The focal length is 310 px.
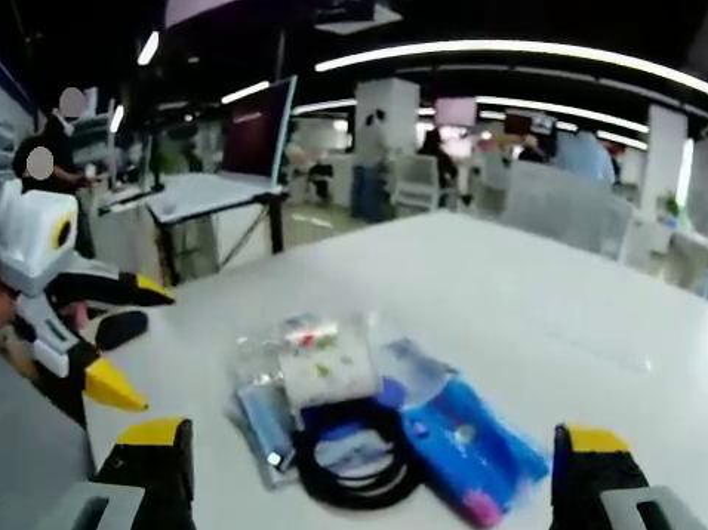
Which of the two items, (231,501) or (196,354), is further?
(196,354)

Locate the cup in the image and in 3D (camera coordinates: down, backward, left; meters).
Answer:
(326, 364), at (0.085, -0.258, 0.024)

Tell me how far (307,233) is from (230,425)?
324.4 centimetres

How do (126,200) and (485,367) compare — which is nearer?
(485,367)

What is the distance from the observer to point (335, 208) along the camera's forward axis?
14.850 ft

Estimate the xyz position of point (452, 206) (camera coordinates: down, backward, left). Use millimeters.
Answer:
(-632, -3181, -1037)

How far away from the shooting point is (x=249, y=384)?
31.1 centimetres

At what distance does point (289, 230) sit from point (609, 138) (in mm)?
5663

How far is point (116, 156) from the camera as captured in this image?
3396 millimetres

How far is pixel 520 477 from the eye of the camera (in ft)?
0.576

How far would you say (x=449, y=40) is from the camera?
10.534ft

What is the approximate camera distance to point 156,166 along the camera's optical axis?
1.238 m

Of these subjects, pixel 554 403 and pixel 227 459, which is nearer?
pixel 227 459

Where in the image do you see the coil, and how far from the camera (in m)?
[357, 462], 0.226 m

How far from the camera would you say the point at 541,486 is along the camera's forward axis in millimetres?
185

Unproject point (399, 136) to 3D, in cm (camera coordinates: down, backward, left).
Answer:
(-225.0, -512.7, -76.4)

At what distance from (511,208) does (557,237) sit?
0.234 meters

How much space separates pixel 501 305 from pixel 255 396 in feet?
1.348

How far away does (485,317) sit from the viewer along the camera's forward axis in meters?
0.454
